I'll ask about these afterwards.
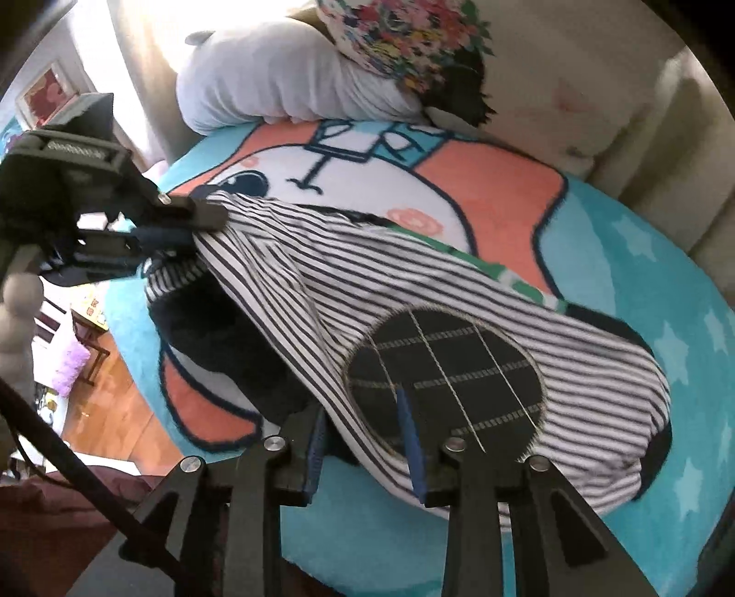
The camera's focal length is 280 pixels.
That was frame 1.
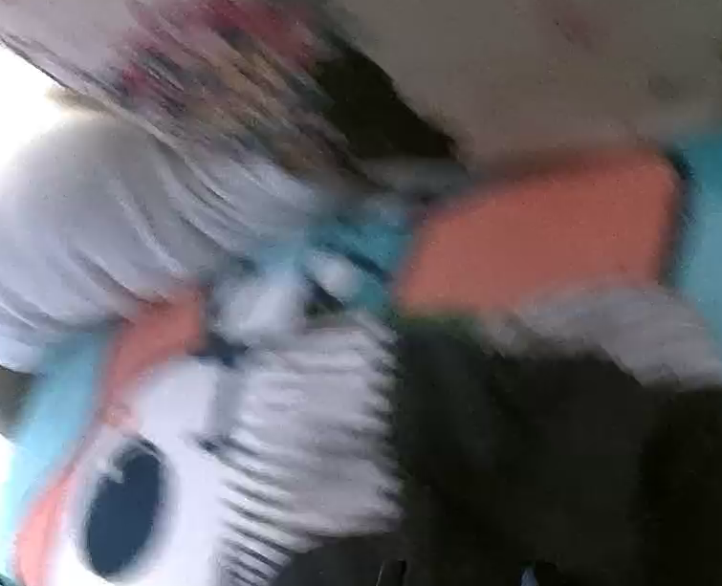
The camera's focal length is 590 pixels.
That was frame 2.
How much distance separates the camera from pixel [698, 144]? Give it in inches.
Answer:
8.1 in
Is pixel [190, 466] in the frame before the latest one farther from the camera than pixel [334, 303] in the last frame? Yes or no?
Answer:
no
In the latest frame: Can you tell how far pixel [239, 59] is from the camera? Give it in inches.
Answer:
10.4 in
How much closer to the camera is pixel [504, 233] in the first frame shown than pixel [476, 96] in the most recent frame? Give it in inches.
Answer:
3.0 in
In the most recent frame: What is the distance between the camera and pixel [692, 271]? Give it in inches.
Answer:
6.8 in
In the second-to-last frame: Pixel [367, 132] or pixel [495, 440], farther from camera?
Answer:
pixel [367, 132]
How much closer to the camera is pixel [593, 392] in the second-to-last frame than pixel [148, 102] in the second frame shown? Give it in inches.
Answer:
7.8 in
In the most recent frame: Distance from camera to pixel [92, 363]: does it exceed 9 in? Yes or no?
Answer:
yes
